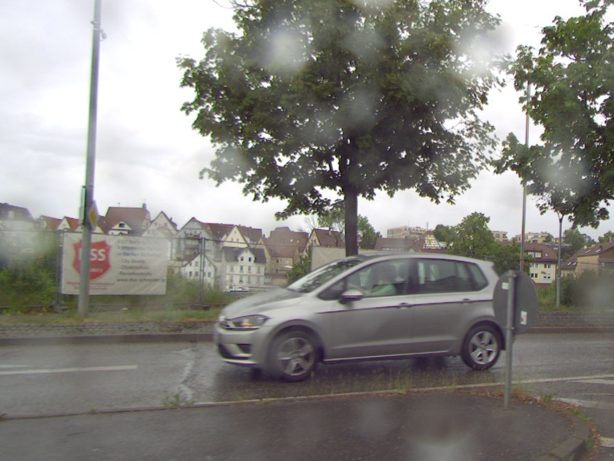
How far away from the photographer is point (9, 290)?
14266 millimetres

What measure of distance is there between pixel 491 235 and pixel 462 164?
6706cm

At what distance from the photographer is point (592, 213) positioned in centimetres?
1802

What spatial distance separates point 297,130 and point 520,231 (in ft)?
45.8

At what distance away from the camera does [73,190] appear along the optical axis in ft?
33.7

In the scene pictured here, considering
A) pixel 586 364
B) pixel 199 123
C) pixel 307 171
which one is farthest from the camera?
pixel 307 171

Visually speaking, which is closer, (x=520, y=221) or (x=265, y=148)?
(x=265, y=148)

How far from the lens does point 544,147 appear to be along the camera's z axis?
16756 mm

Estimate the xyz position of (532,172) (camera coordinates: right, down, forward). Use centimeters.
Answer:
(735, -183, 1694)

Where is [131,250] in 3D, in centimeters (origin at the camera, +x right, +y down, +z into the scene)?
(-460, 53, 1516)

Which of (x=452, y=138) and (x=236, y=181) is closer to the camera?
(x=452, y=138)

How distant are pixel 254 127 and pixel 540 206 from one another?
12375mm

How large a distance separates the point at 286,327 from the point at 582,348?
17.7 ft

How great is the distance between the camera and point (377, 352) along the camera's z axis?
6865 mm

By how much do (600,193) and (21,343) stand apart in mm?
14623

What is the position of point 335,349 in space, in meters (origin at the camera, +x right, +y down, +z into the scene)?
(0.36, 1.43, 6.76)

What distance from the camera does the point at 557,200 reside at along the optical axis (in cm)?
1801

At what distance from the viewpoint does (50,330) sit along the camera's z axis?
9.41 metres

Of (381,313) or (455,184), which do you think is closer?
(381,313)

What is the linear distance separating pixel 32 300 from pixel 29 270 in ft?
2.97

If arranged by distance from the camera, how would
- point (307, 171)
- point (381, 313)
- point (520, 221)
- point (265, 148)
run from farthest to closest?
point (520, 221), point (307, 171), point (265, 148), point (381, 313)

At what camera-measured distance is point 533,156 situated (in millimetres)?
17274

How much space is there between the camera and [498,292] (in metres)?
5.10
